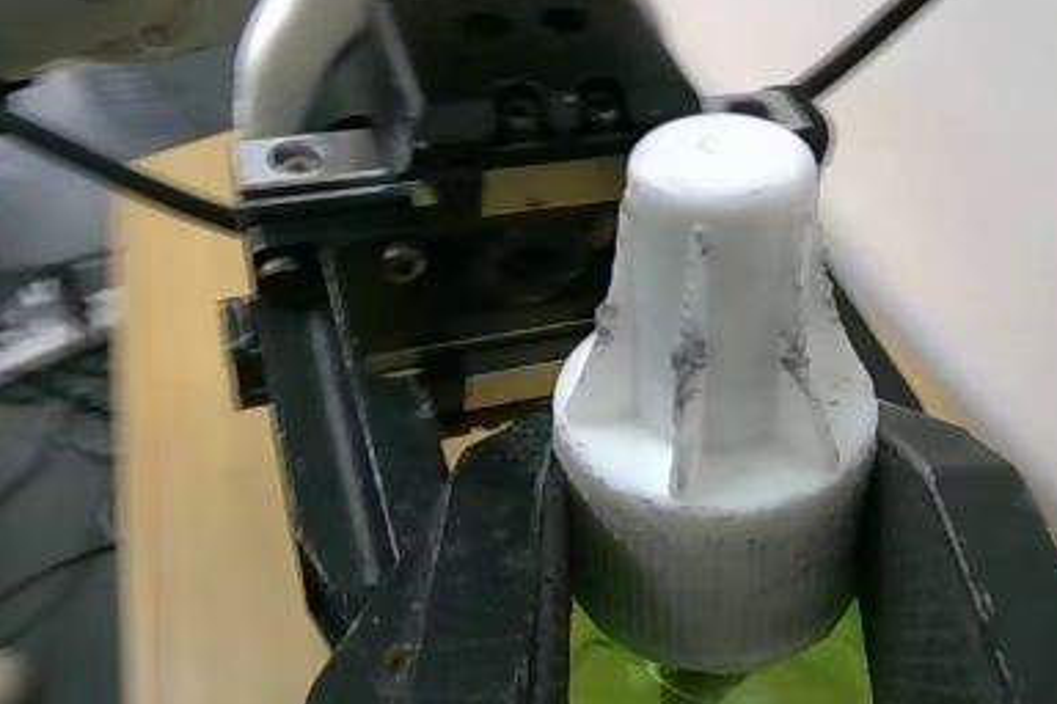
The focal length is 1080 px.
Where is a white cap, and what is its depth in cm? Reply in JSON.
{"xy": [714, 411], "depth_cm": 7.8}
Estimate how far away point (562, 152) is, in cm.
12.9
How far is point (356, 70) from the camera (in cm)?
14.6
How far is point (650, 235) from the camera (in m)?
0.077
